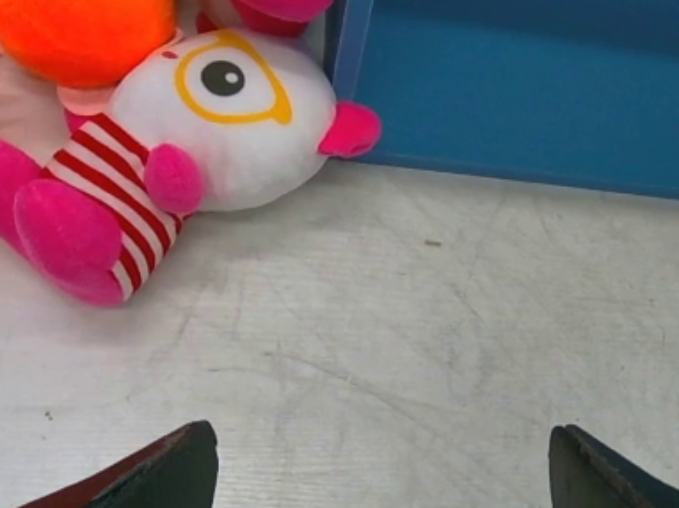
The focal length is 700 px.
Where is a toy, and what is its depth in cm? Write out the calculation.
Location: (228, 118)
Endpoints: (7, 242), (308, 55)
Size in the image = √((308 − 7)² + (242 − 55)²) = 354 px
Actual size ≈ 17.5 cm
Distance = focal length × actual size ÷ size in the image = 700 × 17.5 ÷ 354 = 34.6 cm
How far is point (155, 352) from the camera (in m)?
0.370
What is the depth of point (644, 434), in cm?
41.5
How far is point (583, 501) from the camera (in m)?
0.123
